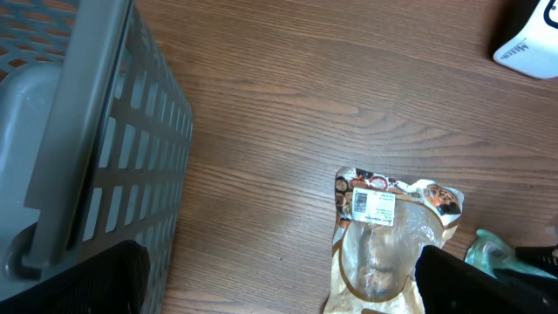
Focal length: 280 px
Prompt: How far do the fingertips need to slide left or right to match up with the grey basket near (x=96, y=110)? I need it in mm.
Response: Left by 68 mm.

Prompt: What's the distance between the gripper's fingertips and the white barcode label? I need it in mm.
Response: 269 mm.

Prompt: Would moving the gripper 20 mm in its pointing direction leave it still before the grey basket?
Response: Yes.

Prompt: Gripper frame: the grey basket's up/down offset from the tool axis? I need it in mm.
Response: Up by 42 mm.

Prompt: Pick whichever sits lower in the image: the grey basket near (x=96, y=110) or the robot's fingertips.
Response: The robot's fingertips.

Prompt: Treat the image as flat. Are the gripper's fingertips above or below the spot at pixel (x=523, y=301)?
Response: Above.

